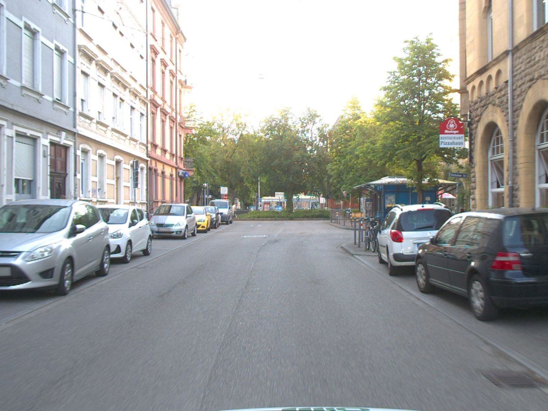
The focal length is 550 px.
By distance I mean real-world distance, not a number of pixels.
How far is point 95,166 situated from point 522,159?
1935cm

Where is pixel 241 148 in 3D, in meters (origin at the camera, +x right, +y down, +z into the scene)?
(-3.67, -6.16, 62.90)

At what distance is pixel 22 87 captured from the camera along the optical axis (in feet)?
61.9

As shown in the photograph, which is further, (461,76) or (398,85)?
(398,85)

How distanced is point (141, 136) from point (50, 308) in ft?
94.5

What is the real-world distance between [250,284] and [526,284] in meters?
5.39

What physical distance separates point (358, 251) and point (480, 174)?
453 cm

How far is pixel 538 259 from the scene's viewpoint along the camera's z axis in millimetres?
6375

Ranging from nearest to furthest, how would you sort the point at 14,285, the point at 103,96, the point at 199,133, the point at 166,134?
the point at 14,285 < the point at 103,96 < the point at 166,134 < the point at 199,133

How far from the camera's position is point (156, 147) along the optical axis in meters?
39.8

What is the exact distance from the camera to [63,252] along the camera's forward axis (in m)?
9.50

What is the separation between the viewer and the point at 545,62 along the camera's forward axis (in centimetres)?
1289

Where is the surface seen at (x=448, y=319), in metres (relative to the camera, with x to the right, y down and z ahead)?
(2.45, 1.52, 7.68)

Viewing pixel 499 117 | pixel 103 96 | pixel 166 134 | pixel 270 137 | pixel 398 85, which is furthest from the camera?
pixel 270 137

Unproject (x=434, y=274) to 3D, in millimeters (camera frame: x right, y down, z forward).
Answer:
(2748, 1128, 9370)

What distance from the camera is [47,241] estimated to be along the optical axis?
946 centimetres

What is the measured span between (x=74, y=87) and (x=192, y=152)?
30.7 meters

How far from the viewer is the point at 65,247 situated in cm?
968

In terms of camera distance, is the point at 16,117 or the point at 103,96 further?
the point at 103,96

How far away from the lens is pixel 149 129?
3797cm

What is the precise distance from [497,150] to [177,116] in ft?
115

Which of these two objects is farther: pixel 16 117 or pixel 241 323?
pixel 16 117

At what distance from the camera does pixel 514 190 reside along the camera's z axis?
14.7 m
